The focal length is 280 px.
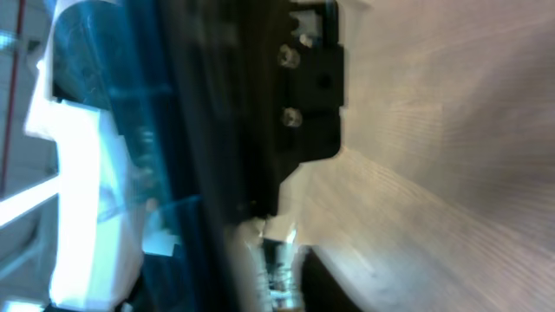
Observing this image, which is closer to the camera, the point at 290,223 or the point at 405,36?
the point at 405,36

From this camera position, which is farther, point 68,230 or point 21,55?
point 21,55

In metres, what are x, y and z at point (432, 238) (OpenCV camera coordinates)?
(0.203, 0.109, 0.361)

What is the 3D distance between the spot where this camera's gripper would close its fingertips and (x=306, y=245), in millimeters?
758

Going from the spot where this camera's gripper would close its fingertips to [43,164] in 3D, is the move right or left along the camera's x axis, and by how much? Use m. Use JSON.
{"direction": "left", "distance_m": 2.915}

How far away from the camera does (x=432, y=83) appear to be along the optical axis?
1.410ft

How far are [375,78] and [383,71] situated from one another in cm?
3.1

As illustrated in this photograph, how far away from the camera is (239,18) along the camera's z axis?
0.078 meters

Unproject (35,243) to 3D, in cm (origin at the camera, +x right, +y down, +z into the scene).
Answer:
(-297.1, 111.2, 345.9)

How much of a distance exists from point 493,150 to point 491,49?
0.417ft

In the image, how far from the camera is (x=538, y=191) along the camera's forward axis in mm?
252

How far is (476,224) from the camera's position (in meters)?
0.304

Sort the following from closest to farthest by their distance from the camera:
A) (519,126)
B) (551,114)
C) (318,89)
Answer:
(318,89)
(551,114)
(519,126)

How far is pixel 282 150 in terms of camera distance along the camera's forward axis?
0.113m

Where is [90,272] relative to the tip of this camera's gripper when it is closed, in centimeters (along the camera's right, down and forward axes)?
(-15.3, 6.3, 13.6)

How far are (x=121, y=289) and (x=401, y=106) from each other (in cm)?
48.6

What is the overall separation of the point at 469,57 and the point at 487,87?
6.1 cm

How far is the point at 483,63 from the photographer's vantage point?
0.343 meters

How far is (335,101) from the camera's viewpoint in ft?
0.407

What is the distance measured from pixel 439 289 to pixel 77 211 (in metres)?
0.386

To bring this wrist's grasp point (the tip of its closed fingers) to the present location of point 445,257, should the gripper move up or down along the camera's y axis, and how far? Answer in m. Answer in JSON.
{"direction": "down", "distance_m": 0.089}

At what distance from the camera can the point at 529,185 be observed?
261 mm

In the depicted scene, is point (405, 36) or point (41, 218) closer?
point (405, 36)

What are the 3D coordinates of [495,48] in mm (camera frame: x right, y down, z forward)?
(261, -126, 330)

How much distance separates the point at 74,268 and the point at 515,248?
1.285ft

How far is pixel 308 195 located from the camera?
2.980ft

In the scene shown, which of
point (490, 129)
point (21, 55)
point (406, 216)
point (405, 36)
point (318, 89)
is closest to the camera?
point (318, 89)
